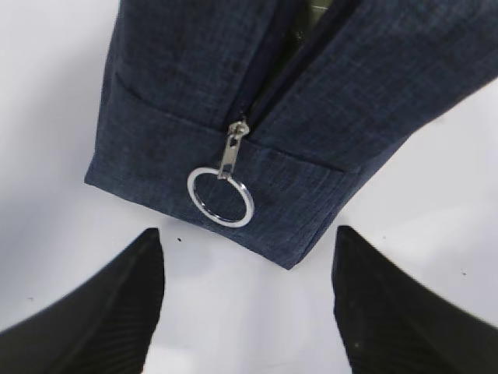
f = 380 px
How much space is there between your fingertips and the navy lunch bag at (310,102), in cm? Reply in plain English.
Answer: 5.3cm away.
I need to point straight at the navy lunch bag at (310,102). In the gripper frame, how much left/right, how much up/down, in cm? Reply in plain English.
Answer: Shift 2.1cm to the right and 4.3cm up.
